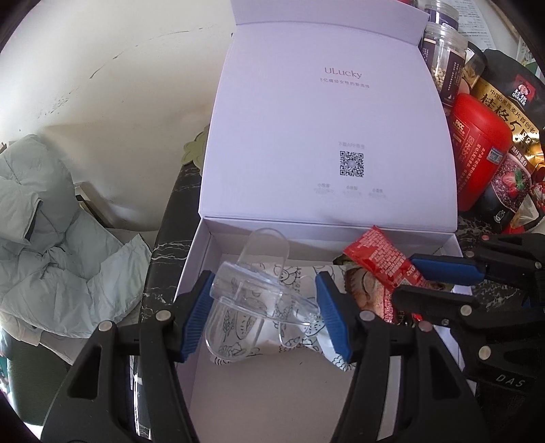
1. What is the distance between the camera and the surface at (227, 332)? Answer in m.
0.113 m
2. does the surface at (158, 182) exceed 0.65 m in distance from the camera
nope
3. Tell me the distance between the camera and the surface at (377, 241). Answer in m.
0.128 m
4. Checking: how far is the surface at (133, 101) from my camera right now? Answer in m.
0.304 m
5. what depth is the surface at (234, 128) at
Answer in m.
0.152 m
